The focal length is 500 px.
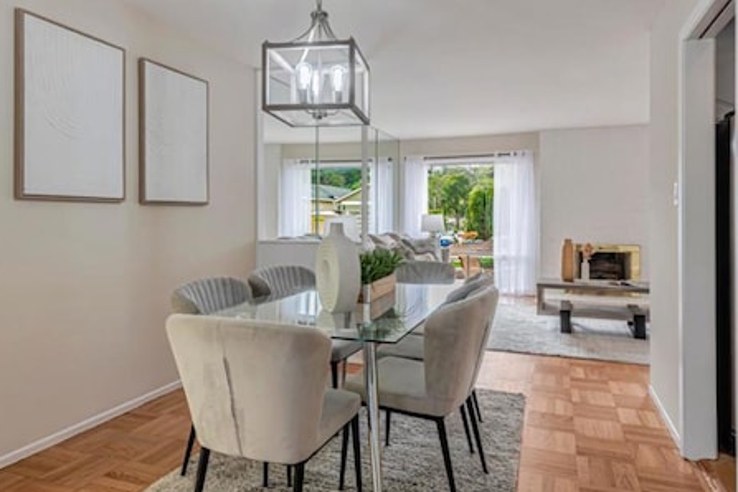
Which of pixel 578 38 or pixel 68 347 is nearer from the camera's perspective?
pixel 68 347

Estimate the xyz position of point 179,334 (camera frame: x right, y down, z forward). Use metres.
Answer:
(-0.58, 0.27, 1.57)

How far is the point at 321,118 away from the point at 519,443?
1902 millimetres

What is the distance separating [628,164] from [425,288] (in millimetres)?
5311

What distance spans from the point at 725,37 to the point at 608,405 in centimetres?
219

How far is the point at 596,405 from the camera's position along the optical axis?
121 inches

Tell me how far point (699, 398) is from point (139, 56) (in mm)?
3555

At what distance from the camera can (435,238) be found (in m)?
7.80

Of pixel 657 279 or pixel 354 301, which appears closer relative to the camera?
pixel 354 301

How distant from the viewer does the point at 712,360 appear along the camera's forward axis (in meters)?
2.29

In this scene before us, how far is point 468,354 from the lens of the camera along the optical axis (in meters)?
1.91

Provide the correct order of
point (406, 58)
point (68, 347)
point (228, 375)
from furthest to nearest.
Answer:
point (406, 58), point (68, 347), point (228, 375)

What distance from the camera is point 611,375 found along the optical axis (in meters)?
3.65

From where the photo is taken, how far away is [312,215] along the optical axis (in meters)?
8.72

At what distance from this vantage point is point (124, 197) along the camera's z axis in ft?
9.79

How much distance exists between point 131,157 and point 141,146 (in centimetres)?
10

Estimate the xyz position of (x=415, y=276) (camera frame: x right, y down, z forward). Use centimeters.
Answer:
(33, 20, 350)

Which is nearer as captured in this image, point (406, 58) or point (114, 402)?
point (114, 402)

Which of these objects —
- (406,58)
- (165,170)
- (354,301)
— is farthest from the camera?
(406,58)

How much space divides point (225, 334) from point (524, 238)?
6.62 m

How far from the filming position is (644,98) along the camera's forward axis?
16.9ft

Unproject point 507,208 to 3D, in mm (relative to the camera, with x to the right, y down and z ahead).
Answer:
(2136, -584, 7572)

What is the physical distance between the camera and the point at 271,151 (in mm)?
8914
